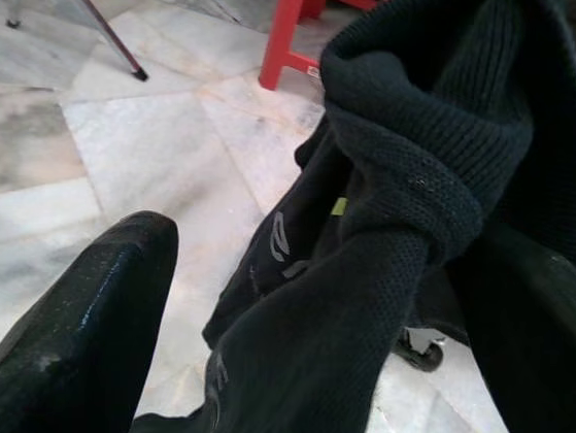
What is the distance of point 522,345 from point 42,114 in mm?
1144

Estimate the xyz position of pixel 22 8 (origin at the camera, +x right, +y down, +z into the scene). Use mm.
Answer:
(-747, -584, 1132)

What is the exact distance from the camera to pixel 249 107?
1092mm

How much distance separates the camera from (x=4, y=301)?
791mm

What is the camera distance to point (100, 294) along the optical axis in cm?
6.3

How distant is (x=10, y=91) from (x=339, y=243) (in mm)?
1203

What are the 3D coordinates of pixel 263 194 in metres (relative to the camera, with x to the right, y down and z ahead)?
(-0.058, -0.053, 0.984)

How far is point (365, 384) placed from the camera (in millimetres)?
64

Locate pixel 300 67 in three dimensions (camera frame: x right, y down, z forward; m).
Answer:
(0.032, -0.383, 1.059)

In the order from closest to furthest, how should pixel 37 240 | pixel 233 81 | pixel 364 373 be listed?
pixel 364 373 < pixel 37 240 < pixel 233 81

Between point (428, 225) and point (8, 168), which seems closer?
point (428, 225)

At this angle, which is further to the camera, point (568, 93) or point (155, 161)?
point (155, 161)

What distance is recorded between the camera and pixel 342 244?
7.3 centimetres

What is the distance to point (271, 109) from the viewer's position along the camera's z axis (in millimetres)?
1104

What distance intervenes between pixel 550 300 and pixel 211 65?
3.890 feet

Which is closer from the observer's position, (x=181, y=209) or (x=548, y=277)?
(x=548, y=277)

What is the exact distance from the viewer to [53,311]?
60mm

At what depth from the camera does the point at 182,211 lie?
3.037ft

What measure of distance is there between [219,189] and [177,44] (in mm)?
485

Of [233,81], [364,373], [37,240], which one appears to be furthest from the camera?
[233,81]

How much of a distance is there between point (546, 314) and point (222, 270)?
0.843m

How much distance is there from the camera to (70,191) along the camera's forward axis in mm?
908

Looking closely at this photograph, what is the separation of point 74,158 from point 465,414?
995 millimetres
